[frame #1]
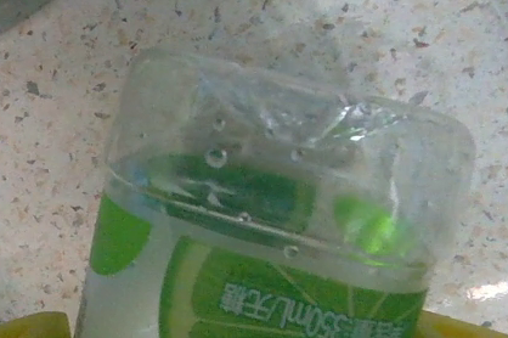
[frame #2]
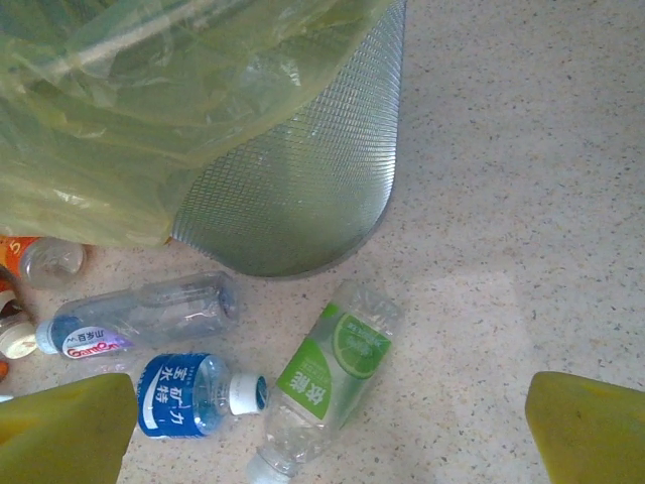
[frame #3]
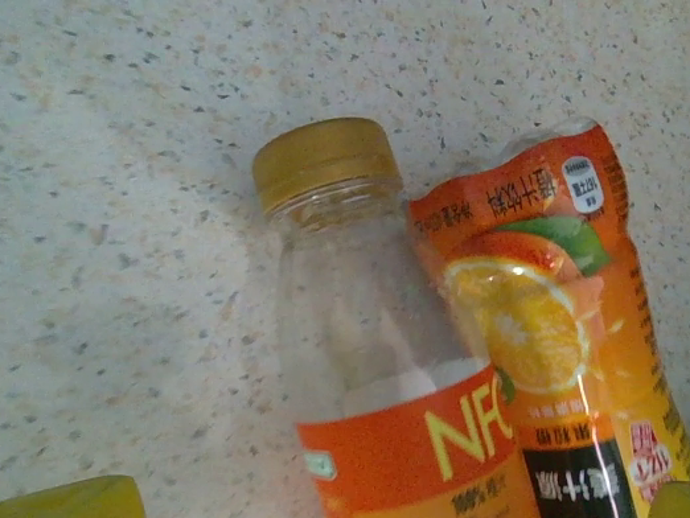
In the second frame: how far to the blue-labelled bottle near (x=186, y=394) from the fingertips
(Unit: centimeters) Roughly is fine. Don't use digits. twenty-three centimetres
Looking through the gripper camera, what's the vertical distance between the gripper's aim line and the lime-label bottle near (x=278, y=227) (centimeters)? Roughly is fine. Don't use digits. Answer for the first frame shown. up four centimetres
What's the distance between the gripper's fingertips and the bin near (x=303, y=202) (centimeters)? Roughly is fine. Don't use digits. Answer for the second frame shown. fourteen centimetres
